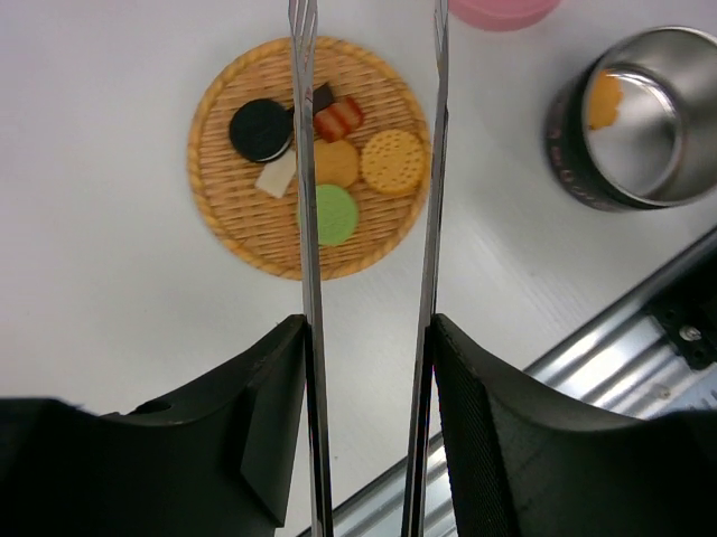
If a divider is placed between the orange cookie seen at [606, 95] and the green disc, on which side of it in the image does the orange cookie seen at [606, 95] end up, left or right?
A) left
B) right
B)
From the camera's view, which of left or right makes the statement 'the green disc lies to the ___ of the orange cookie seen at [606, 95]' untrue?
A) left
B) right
B)
